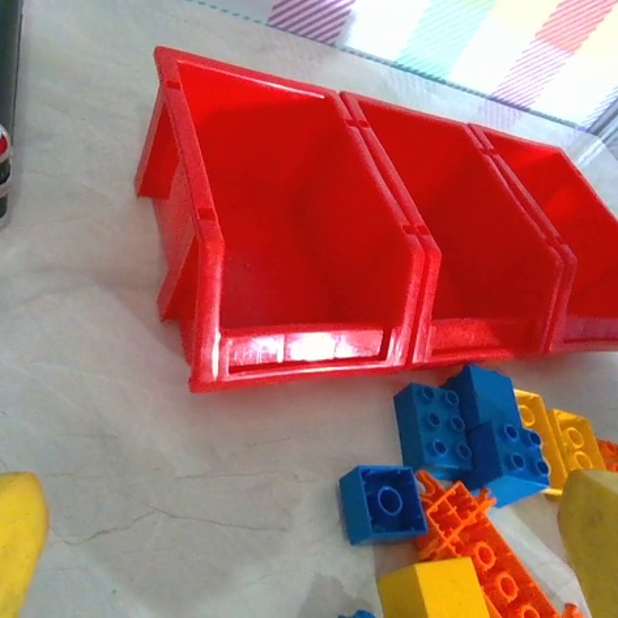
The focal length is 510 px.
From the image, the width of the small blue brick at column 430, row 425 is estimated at 1.4 inches.
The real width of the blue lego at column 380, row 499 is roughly 1.5 inches.
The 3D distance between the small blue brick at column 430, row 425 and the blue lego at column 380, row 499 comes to 2.1 inches.
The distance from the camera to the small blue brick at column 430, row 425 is 10.9 inches.
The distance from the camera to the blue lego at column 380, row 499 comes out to 9.6 inches.
